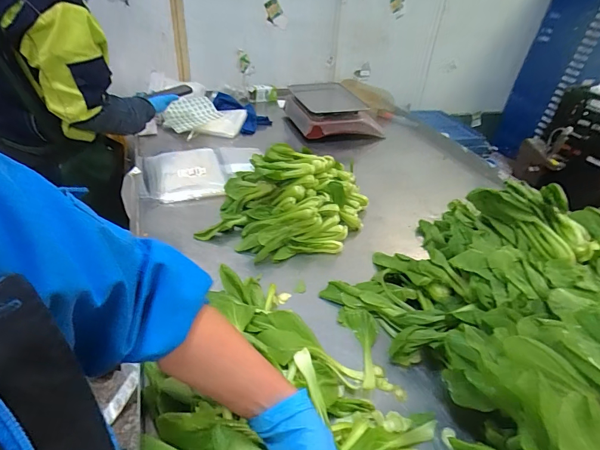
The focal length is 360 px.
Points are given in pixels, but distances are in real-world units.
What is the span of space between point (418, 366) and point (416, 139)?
1018 mm

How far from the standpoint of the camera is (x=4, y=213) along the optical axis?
0.219 meters

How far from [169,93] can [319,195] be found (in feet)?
2.276

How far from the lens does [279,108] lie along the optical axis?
1.579 meters

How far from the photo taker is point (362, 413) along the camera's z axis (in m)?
0.528

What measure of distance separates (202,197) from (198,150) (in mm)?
274

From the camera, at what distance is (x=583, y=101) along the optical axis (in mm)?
1725

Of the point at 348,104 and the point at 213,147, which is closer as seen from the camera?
the point at 213,147

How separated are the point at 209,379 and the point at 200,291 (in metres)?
0.087

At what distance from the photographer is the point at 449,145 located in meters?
1.281

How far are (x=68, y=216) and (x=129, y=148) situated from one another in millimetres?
942

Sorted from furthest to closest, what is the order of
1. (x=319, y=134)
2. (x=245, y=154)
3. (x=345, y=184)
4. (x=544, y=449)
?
(x=319, y=134) → (x=245, y=154) → (x=345, y=184) → (x=544, y=449)

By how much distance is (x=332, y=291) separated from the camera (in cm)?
71.4

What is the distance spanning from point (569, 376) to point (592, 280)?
232 millimetres

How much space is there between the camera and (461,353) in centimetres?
50.1

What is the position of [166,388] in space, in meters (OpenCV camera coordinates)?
(-0.184, 0.225, 0.499)

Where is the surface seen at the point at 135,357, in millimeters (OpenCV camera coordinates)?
(-153, 123, 335)

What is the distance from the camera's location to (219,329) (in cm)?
36.4

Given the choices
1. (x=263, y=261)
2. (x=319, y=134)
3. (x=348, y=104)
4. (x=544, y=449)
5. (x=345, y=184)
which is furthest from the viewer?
(x=348, y=104)

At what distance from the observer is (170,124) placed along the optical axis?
4.386 feet

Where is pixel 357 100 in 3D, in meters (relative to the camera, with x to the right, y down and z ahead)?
(0.253, -0.546, 1.590)

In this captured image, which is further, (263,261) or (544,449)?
(263,261)

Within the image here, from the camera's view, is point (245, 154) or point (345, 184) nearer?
point (345, 184)
